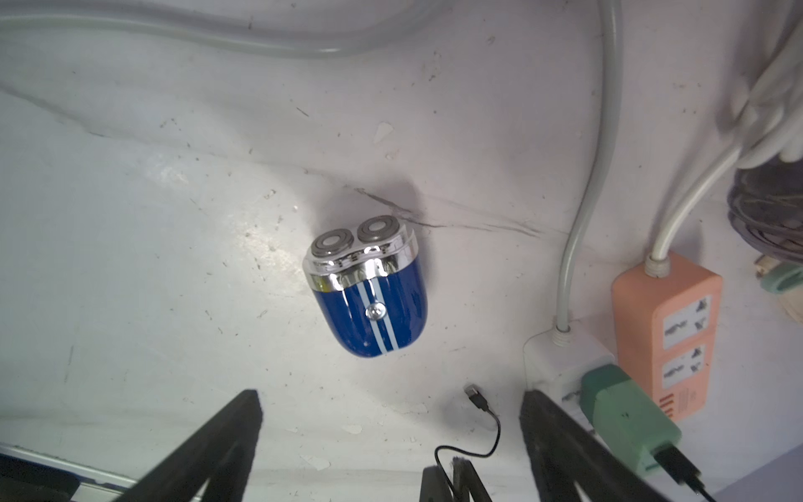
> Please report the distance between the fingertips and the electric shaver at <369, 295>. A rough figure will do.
Distance is 5 cm.
